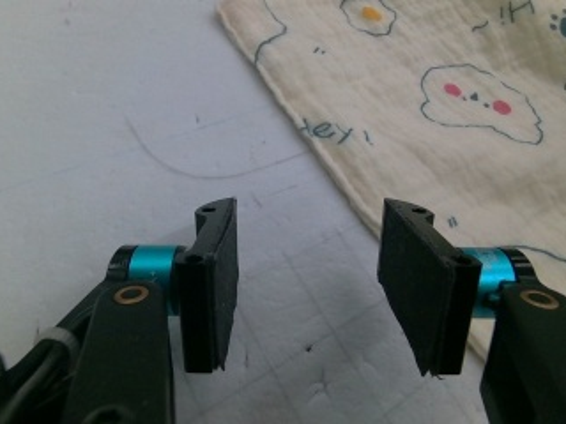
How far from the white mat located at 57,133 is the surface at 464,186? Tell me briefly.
Roughly 0.146 m in a straight line.
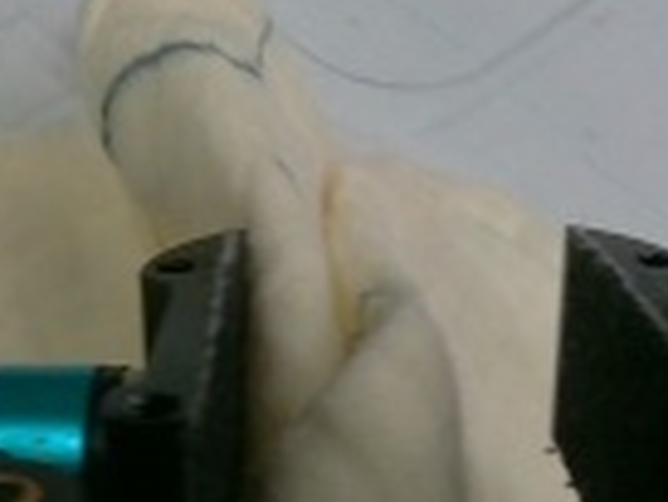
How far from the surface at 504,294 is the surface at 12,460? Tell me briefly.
Roughly 0.112 m in a straight line.
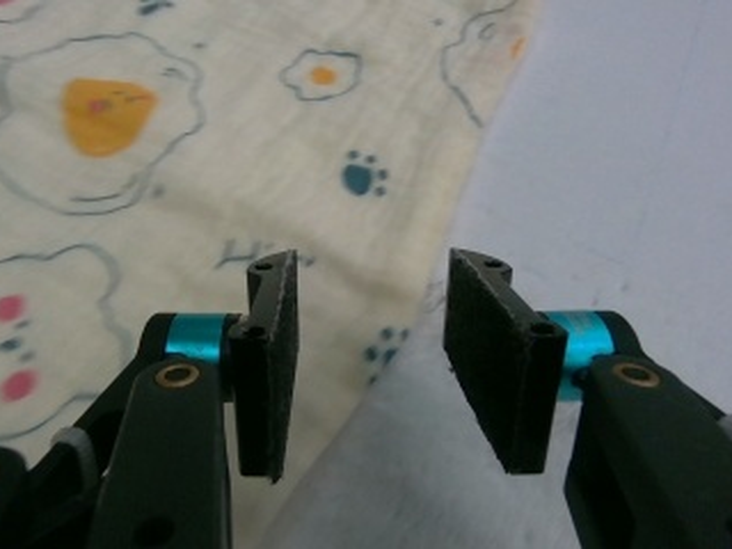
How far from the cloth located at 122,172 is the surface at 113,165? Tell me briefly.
Roughly 0.004 m in a straight line.
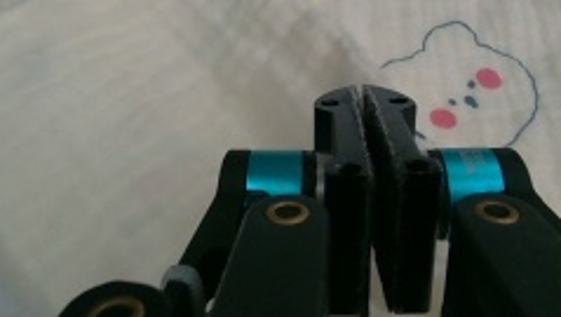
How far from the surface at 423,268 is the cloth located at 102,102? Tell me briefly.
Roughly 0.099 m in a straight line.
